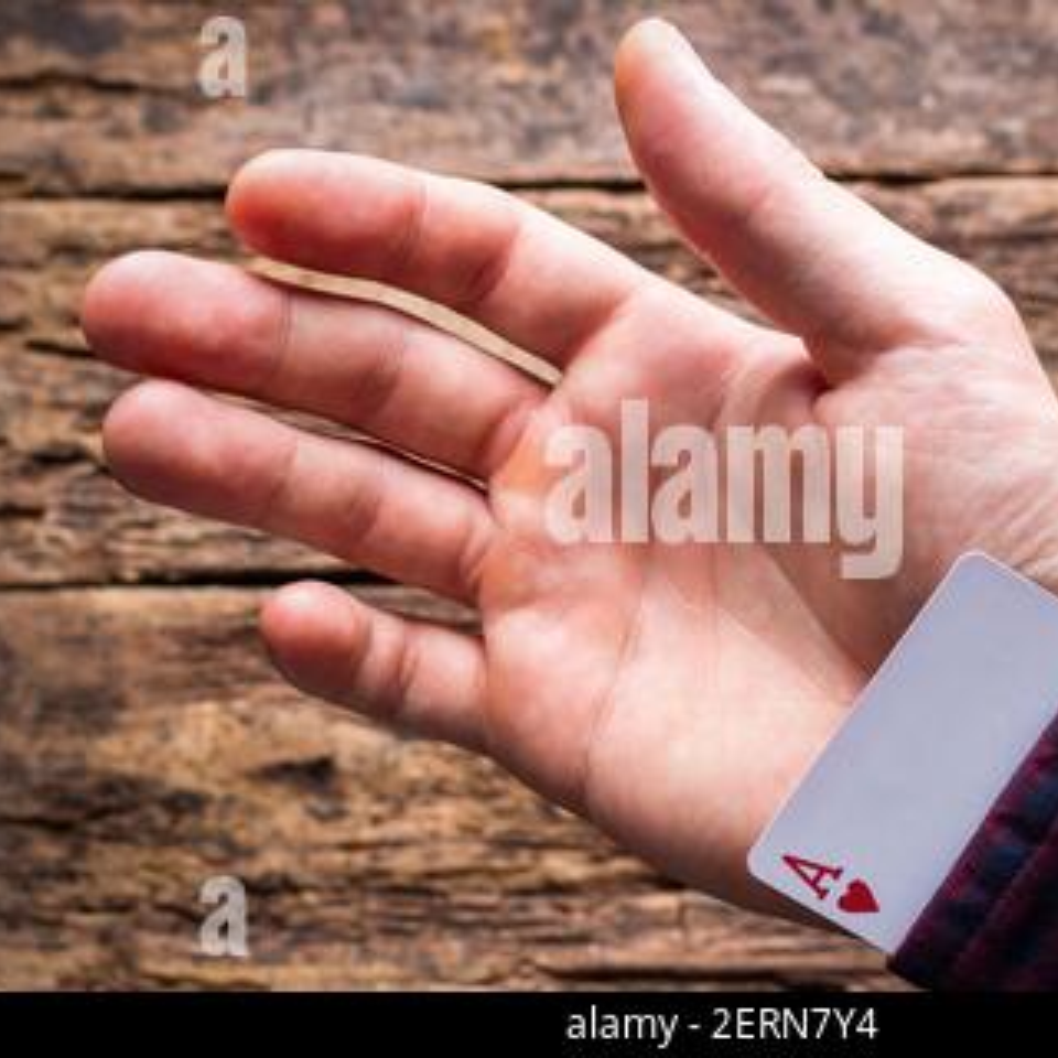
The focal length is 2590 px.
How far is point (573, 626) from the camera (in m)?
0.446
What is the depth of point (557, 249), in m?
0.445
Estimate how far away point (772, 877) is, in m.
0.431
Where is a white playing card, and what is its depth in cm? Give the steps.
Location: (927, 752)
Edges: (811, 907), (1043, 590)
Apparent size = √((1043 − 811)² + (907 − 590)²) = 393 px
True size ≈ 6.5 cm
Distance from the camera = focal length × true size / apparent size = 2590 × 6.5 / 393 = 42.8 cm
